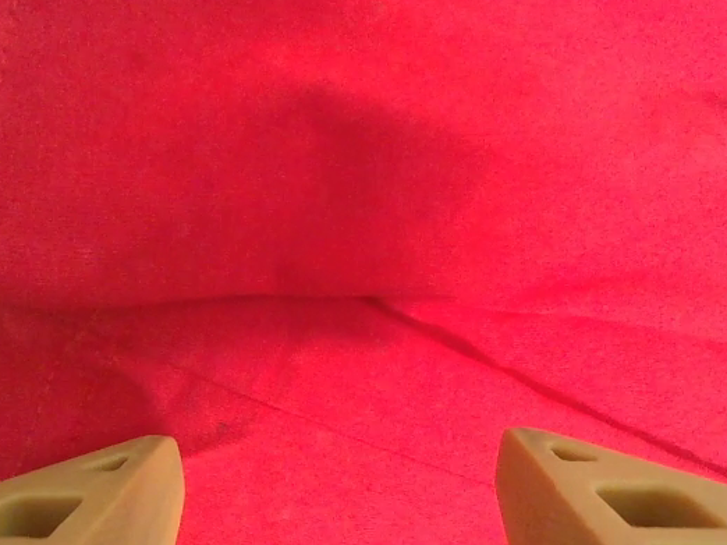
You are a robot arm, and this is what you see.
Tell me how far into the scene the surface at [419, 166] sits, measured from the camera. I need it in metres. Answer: 0.109
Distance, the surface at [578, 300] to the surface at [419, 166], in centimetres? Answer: 5.7
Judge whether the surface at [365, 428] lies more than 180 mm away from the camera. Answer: No
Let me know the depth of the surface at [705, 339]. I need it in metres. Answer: 0.156
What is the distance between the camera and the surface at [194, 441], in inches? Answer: 4.0
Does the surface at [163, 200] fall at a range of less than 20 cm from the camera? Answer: Yes
